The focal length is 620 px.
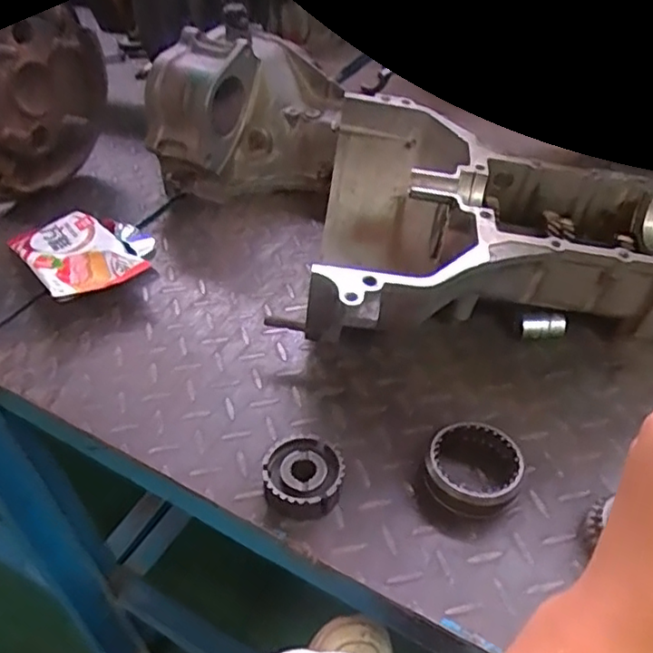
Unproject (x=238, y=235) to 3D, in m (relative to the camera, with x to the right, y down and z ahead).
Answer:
(-0.093, -0.097, 0.659)

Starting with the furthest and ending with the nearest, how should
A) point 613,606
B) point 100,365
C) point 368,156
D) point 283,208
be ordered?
point 283,208 > point 368,156 > point 100,365 > point 613,606

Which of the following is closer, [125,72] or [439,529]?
[439,529]

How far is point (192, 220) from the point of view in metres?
0.684

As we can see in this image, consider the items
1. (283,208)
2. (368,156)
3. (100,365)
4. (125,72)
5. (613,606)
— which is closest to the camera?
(613,606)

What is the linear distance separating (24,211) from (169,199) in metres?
0.158

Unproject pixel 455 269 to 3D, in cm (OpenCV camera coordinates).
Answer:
(9.2, -4.0, 43.9)

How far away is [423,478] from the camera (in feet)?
1.444

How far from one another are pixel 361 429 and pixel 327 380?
0.059m

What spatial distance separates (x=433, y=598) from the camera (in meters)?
0.378

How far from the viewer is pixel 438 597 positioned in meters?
0.379

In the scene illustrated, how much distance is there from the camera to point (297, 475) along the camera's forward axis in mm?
421

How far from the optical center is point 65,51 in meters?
0.649

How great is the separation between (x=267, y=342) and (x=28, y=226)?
0.321 metres

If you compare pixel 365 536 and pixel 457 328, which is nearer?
pixel 365 536

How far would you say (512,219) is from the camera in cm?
58.4

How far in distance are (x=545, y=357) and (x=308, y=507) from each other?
0.247 m

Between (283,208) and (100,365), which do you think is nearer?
(100,365)

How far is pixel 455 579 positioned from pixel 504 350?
0.217 metres

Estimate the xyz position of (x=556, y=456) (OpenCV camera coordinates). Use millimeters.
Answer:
(168, 95, 450)

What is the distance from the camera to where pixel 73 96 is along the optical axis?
69.7 cm

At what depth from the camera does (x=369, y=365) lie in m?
0.526

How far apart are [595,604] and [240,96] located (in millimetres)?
612
